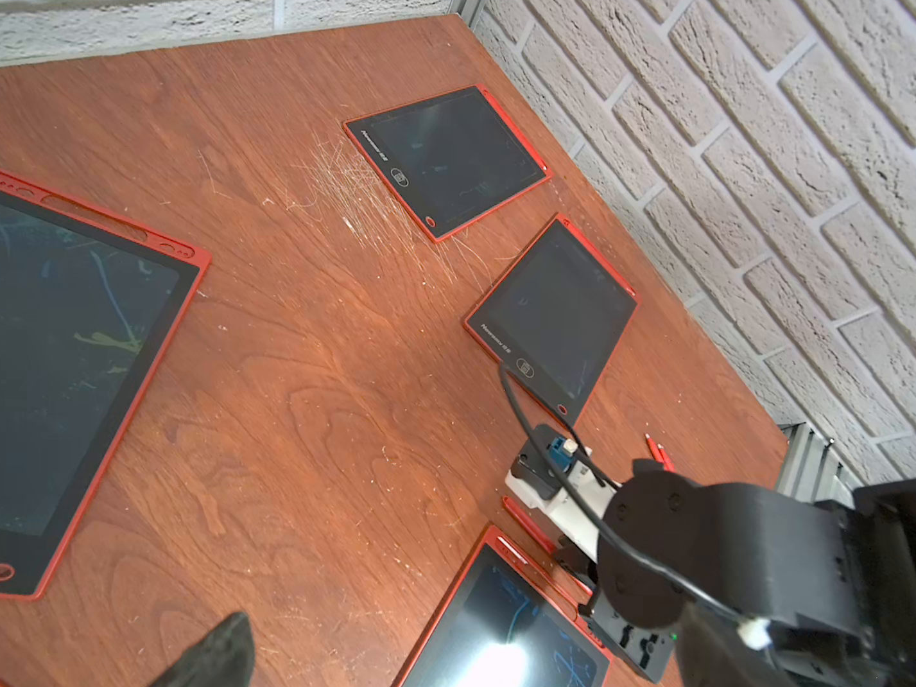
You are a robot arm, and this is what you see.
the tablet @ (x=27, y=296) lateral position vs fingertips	left 270mm
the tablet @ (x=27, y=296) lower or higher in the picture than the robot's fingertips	higher
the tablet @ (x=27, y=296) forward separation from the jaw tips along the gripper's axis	193mm
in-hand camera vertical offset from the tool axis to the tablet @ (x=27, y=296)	up 10mm
